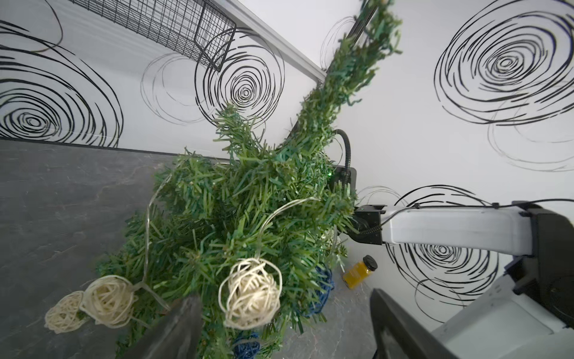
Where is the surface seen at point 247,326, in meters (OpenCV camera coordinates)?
(-0.019, 0.069, 0.103)

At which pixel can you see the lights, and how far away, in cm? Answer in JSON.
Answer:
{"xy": [251, 295], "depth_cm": 10.7}

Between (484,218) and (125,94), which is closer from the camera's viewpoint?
(484,218)

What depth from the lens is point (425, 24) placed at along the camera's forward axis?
0.628 metres

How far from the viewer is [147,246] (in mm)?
155

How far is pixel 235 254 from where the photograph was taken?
124 mm

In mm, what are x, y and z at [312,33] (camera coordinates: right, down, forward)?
(93, -467, 674)

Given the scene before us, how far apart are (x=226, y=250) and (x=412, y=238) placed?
0.329m

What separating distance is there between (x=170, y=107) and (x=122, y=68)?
0.429ft

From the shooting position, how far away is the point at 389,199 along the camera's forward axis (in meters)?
0.692

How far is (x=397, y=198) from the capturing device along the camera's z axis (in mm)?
677

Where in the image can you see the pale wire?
(146, 229)

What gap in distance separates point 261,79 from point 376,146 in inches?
18.11

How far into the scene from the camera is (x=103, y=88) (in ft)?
1.537

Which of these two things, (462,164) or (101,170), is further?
(462,164)

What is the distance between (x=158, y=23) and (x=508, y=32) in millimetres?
852

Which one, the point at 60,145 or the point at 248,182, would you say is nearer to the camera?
the point at 248,182

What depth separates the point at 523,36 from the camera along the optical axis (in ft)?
1.633

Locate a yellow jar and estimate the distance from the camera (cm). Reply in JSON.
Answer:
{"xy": [360, 270], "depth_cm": 59.1}

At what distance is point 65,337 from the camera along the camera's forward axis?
0.844 feet
